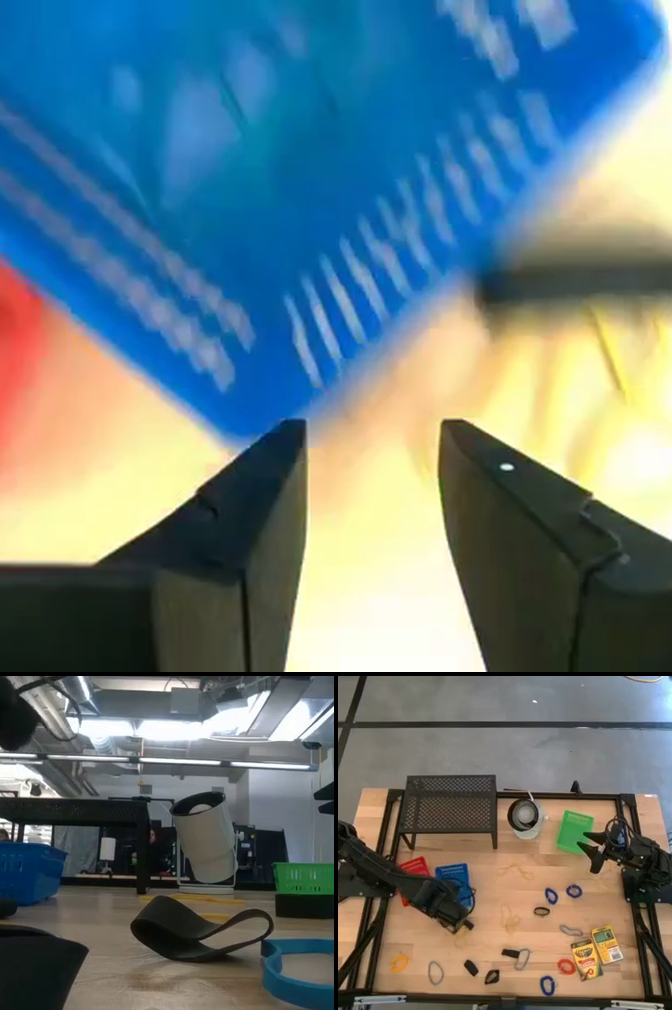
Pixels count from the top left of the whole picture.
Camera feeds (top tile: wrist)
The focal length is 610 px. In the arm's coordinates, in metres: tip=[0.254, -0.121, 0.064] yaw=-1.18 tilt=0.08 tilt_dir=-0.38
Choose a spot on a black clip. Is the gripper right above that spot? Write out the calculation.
Black clip: pixel (587, 280)
Spot straight below the gripper: (336, 336)
Error right in the picture ≈ 0.068 m
Error up in the picture ≈ 0.018 m
Picture right, in the arm's axes = (cos(yaw), sin(yaw)) = (cos(-1.18), sin(-1.18)) = (0.381, -0.925)
Picture up, in the arm's axes = (-sin(yaw), cos(yaw)) = (0.925, 0.381)
Move = error right × picture right + error up × picture up = 0.068 × (0.381, -0.925) + 0.018 × (0.925, 0.381) = (0.043, -0.056) m
Goal = tip + move = (0.254, -0.121) + (0.043, -0.056) = (0.297, -0.177) m
Length of the move = √(0.043² + (-0.056)²) = 0.071 m
Lined up (within 0.02 m)? 0.071 ≥ 0.02, so no
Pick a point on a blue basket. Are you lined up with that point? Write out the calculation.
Blue basket: pixel (271, 168)
Spot straight below the gripper: (336, 336)
Error right in the picture ≈ -0.018 m
Error up in the picture ≈ 0.048 m
Picture right, in the arm's axes = (cos(yaw), sin(yaw)) = (cos(-1.18), sin(-1.18)) = (0.381, -0.925)
Picture up, in the arm's axes = (-sin(yaw), cos(yaw)) = (0.925, 0.381)
Move = error right × picture right + error up × picture up = -0.018 × (0.381, -0.925) + 0.048 × (0.925, 0.381) = (0.038, 0.035) m
Goal = tip + move = (0.254, -0.121) + (0.038, 0.035) = (0.292, -0.086) m
Length of the move = √(0.038² + 0.035²) = 0.052 m
Lined up (within 0.02 m)? 0.052 ≥ 0.02, so no
